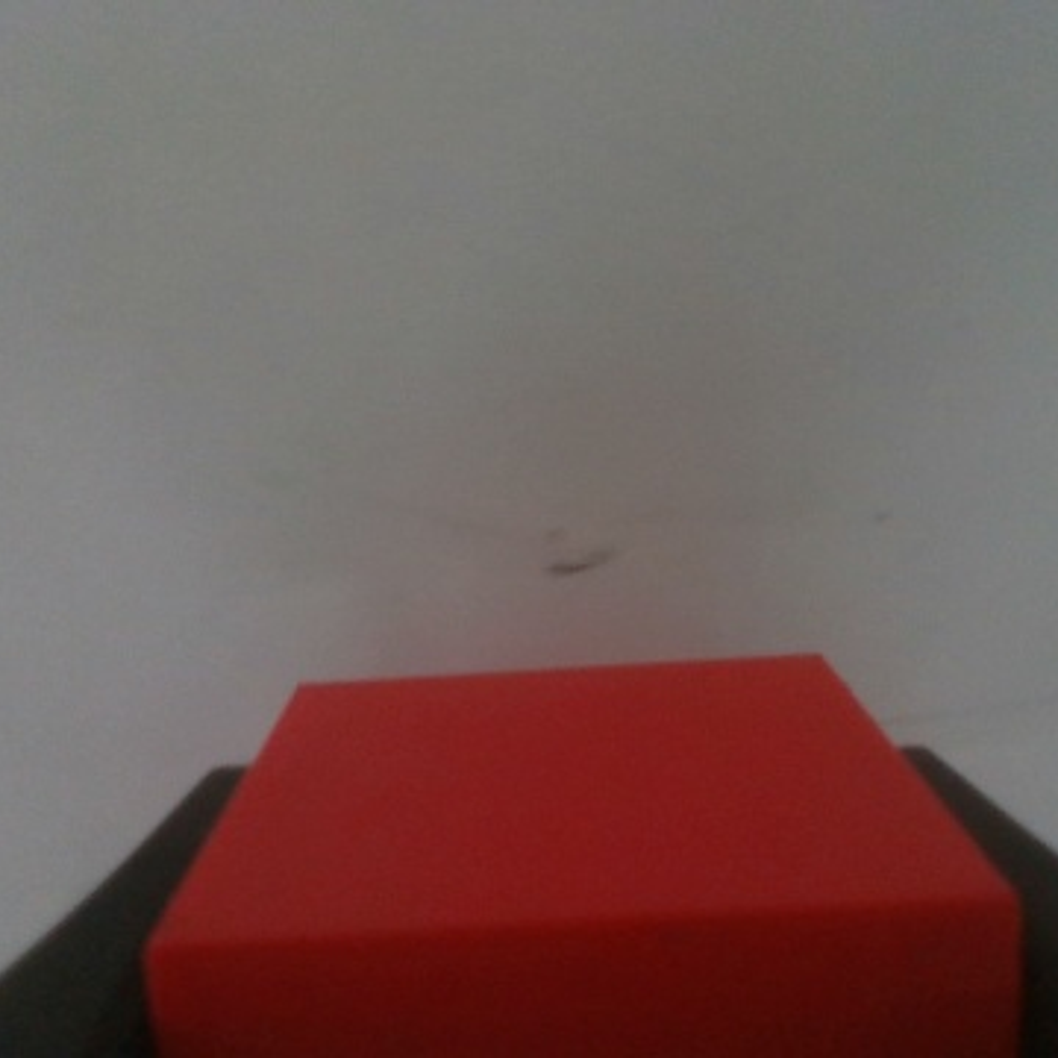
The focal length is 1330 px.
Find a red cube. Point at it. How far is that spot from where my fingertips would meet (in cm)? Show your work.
Where the fingertips would meet: at (597, 855), depth ~ 11.9 cm
Red cube: at (583, 862), depth ~ 8.3 cm
Ahead = object depth - fingertip depth = 8.3 - 11.9 = -3.6 cm
Right of the fingertips ~ -0.2 cm
Down from the fingertips ~ -0.8 cm
Distance = sqrt(ahead**2 + right**2 + down**2) = sqrt((-3.6)**2 + (-0.2)**2 + (-0.8)**2) = 3.7 cm
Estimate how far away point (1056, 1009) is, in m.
0.079
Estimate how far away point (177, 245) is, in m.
0.134
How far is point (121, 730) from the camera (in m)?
0.141
